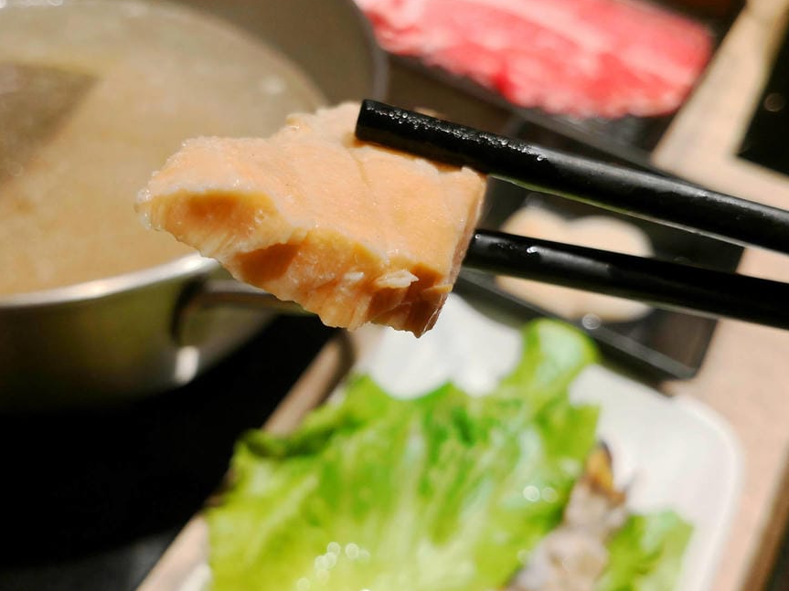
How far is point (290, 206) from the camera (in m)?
0.142
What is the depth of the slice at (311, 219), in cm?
15.0
